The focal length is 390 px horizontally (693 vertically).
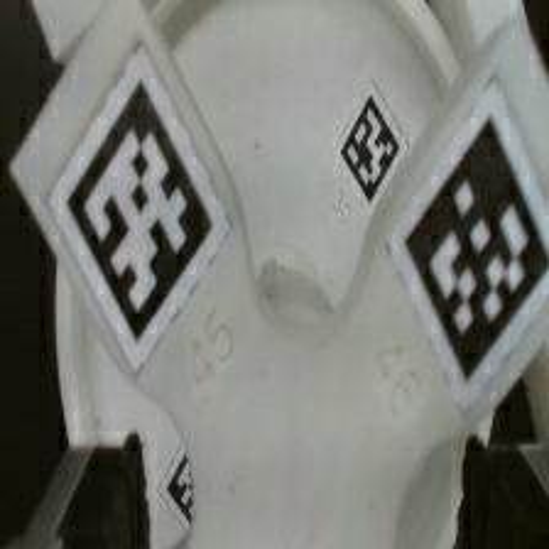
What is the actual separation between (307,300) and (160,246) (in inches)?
4.67

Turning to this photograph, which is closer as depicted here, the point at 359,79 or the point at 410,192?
the point at 410,192

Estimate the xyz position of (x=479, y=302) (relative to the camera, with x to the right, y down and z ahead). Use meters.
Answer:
(0.039, 0.004, 0.075)

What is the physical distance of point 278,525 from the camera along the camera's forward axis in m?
0.079

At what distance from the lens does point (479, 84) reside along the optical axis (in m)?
0.073

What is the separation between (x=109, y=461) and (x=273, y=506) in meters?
0.032

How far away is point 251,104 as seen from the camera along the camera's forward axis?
0.182 m

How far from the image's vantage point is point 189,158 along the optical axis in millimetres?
74

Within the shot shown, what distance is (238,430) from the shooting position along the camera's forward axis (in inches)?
3.05

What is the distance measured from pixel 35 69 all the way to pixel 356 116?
0.154 m

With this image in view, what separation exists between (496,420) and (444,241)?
0.511ft

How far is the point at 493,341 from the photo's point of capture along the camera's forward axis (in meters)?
0.076

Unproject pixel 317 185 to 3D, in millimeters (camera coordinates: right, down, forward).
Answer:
(19, -23, 186)

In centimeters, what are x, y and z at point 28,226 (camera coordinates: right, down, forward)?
(-12.2, -1.2, 19.0)

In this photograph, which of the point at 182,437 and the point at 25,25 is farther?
the point at 25,25

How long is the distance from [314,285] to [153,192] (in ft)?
0.399

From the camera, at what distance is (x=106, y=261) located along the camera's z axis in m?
0.076

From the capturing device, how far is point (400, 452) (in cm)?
7.7

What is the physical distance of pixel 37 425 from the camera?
197 mm

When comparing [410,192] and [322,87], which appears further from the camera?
[322,87]

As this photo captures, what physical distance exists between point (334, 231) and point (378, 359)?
11.3 centimetres
